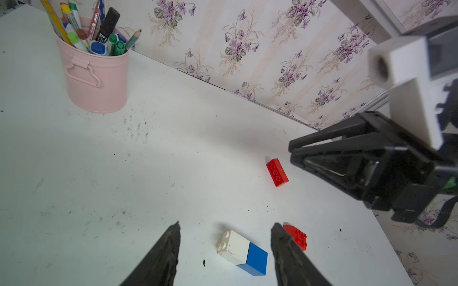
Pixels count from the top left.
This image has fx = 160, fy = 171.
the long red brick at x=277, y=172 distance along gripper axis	28.4 cm.
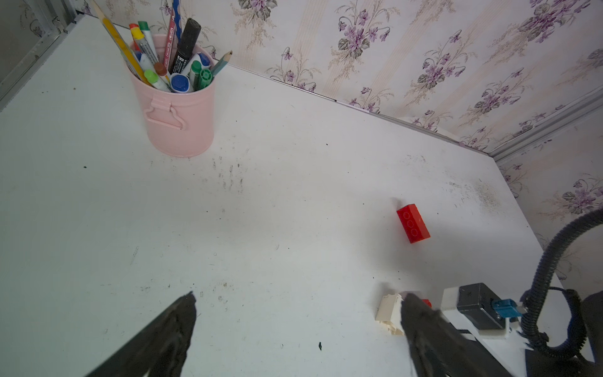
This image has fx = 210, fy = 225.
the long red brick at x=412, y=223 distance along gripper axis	26.9 cm.
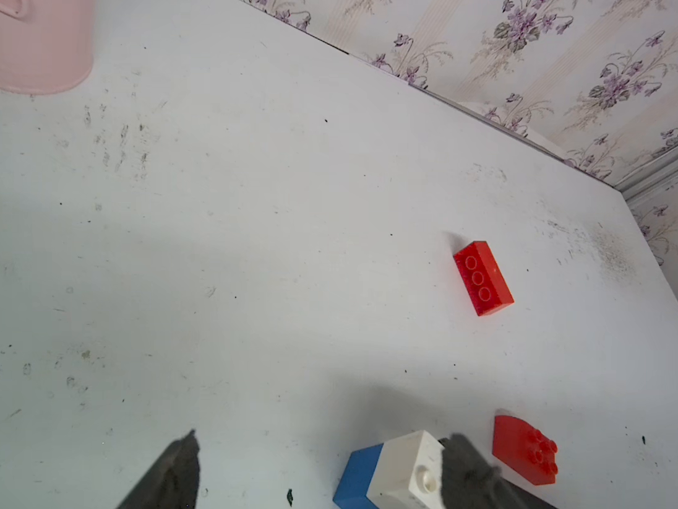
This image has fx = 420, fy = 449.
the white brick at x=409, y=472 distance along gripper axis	7.6 cm.
